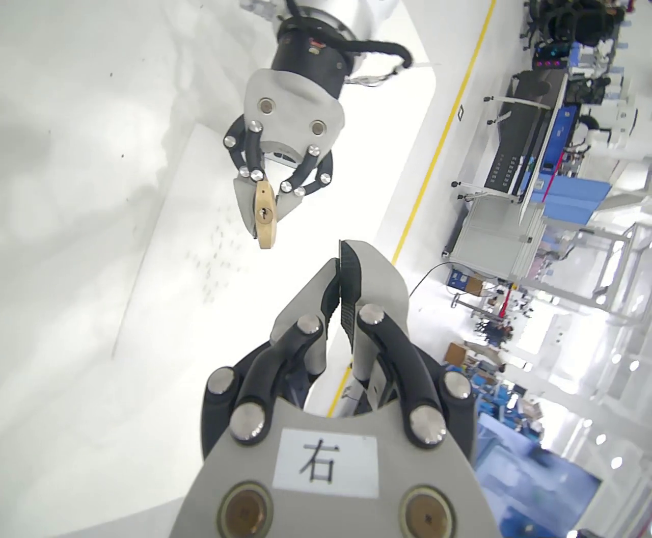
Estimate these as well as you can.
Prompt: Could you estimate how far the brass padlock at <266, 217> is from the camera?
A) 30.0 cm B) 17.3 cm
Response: B

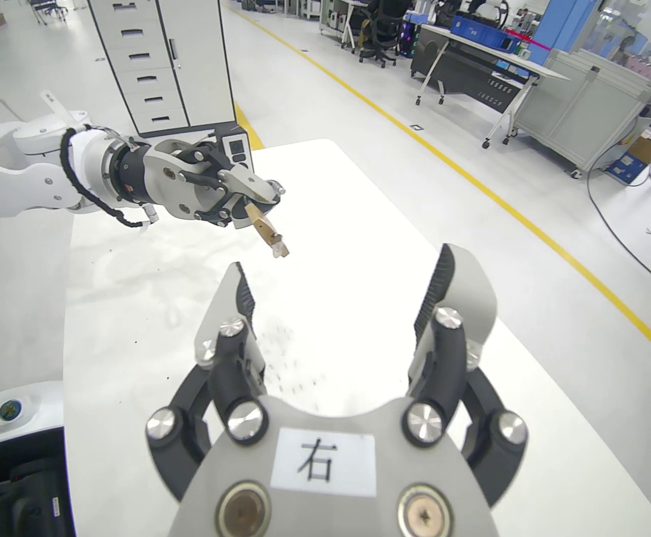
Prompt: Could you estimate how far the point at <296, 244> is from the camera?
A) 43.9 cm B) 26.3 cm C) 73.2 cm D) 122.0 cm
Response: A

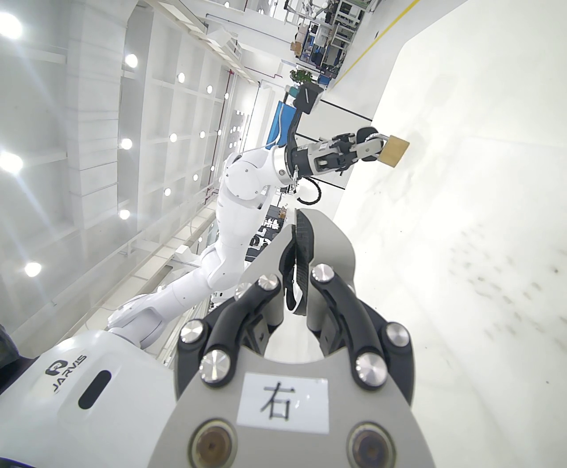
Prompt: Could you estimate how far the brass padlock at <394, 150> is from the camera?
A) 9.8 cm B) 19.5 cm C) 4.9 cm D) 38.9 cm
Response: D

